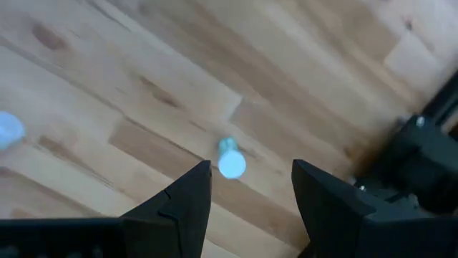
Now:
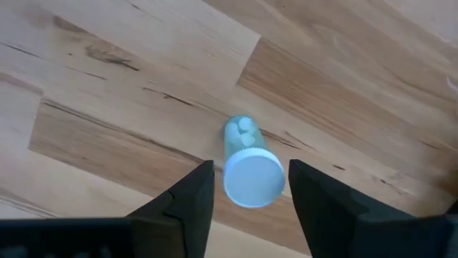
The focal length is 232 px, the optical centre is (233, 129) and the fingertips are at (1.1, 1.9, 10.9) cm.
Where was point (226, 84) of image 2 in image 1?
[223, 120]
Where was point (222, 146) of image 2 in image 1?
[216, 153]
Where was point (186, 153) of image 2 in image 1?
[196, 155]
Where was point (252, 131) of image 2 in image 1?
[233, 146]
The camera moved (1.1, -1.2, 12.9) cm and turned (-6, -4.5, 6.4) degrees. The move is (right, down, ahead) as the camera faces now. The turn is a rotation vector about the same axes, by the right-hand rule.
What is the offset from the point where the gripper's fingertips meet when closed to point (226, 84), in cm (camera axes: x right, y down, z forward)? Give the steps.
In image 1: (223, 120)
Lens distortion: small
Corrected for the turn = (223, 120) rotated by (6, 4.5, -6.4) degrees = (239, 96)
Disparity in x = 239 - 226 = 13 px
Pixels from centre = 239 - 233 = 6 px
Depth = (focal length × move right - pixels from centre × move ahead) / disparity = (232 × 1.1 - 6 × 12.9) / 13 = (255.2 - 77.4) / 13 = 177.8 / 13 = 13.7 cm
Right of the camera = (x - centre x) × depth / focal length = (226 - 233) × 13.7 / 232 = -0.4 cm
Down from the camera = (y - centre y) × depth / focal length = (84 - 129) × 13.7 / 232 = -2.7 cm
From the fingertips = (right, down, depth) - fingertips = (-0.4, -2.7, 13.7) - (1.1, 1.9, 10.9) = (-1.5, -4.6, 2.8) cm
Between the fingers? no
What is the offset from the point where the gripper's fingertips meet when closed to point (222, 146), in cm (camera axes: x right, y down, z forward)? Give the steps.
In image 1: (216, 153)
Lens distortion: small
Corrected for the turn = (216, 153) rotated by (6, 4.5, -6.4) degrees = (236, 129)
Disparity in y = 129 - 146 = -17 px
Pixels from centre = 129 - 129 = 0 px
Depth = (focal length × move down - pixels from centre × move ahead) / disparity = (232 × (-1.2) - 0 × 12.9) / (-17) = (-278.4 - 0) / (-17) = -278.4 / (-17) = 16.4 cm
Right of the camera = (x - centre x) × depth / focal length = (222 - 233) × 16.4 / 232 = -0.8 cm
Down from the camera = (y - centre y) × depth / focal length = (146 - 129) × 16.4 / 232 = 1.2 cm
From the fingertips = (right, down, depth) - fingertips = (-0.8, 1.2, 16.4) - (1.1, 1.9, 10.9) = (-1.9, -0.7, 5.5) cm
Between the fingers? no
